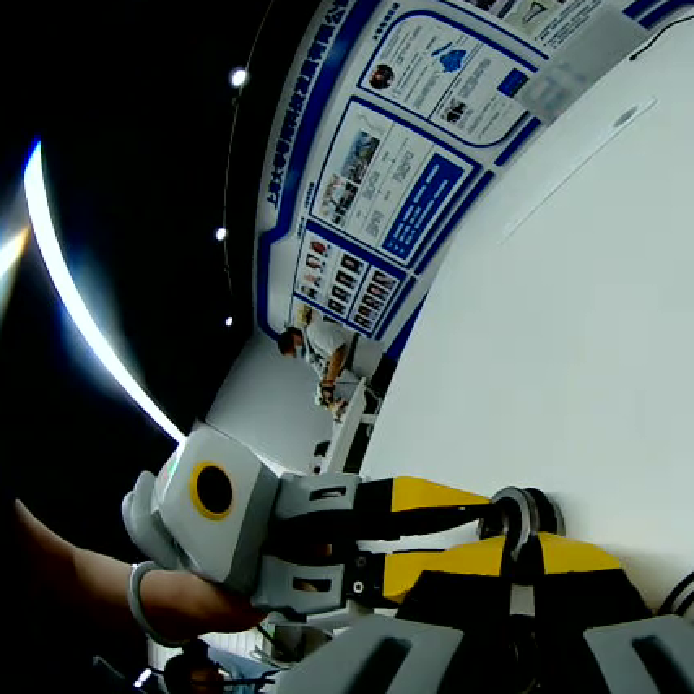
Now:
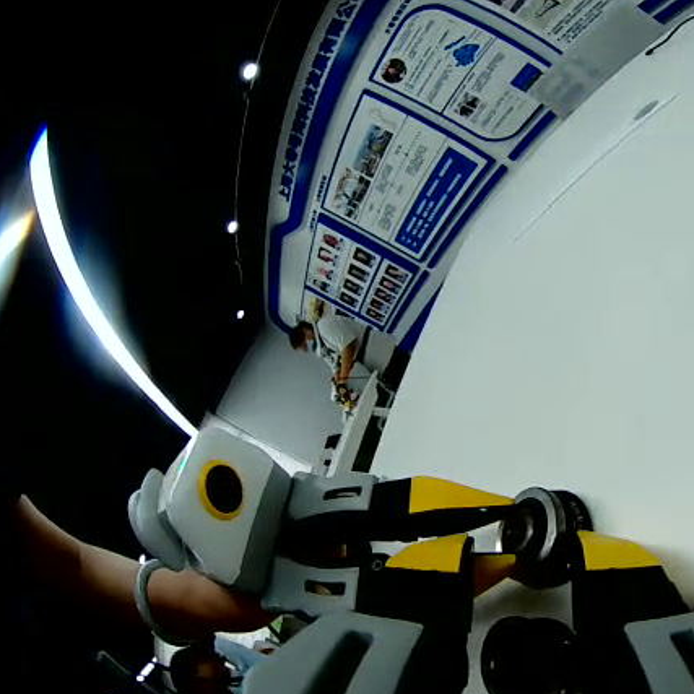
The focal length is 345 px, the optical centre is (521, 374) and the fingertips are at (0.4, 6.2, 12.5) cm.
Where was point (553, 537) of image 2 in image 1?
[527, 535]
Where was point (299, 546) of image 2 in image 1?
[287, 545]
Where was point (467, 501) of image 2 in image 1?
[447, 500]
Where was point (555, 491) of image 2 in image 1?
[528, 490]
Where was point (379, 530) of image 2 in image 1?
[364, 529]
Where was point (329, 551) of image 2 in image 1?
[315, 550]
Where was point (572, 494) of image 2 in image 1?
[544, 493]
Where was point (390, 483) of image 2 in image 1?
[374, 483]
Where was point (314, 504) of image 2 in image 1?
[301, 504]
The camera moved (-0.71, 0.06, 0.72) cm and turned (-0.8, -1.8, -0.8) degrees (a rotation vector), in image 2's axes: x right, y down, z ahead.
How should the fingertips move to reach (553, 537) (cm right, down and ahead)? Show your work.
Match in image 1: (527, 535)
Lens distortion: too large to triangulate
Depth by eye ~ 11.3 cm
Right of the camera ~ 1.2 cm
Down from the camera ~ 5.9 cm
Offset = (right, down, depth) - fingertips = (1.2, 5.9, 11.3) - (0.4, 6.2, 12.5) = (0.8, -0.3, -1.2) cm
Would the fingertips close on that exact spot? yes
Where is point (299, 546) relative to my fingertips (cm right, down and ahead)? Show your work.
Match in image 1: (287, 545)
Lens distortion: too large to triangulate
Depth by eye ~ 13.2 cm
Right of the camera ~ -11.2 cm
Down from the camera ~ 8.8 cm
Offset = (right, down, depth) - fingertips = (-11.2, 8.8, 13.2) - (0.4, 6.2, 12.5) = (-11.6, 2.6, 0.7) cm
Would the fingertips close on that exact spot? no
